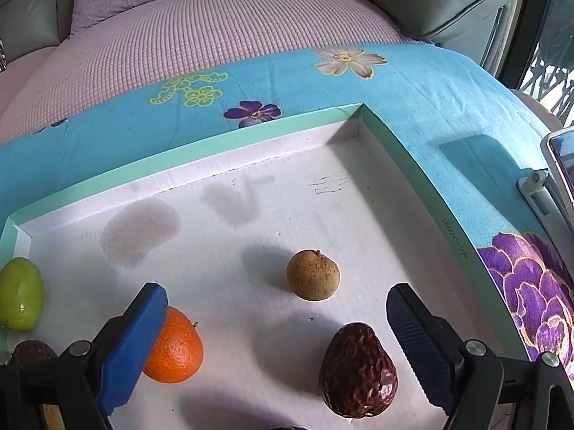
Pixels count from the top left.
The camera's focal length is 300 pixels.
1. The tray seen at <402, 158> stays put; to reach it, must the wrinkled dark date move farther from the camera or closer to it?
farther
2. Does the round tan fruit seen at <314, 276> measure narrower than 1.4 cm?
no
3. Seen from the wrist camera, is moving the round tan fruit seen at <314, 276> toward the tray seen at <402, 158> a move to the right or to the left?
right
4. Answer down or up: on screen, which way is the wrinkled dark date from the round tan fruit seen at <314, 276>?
down
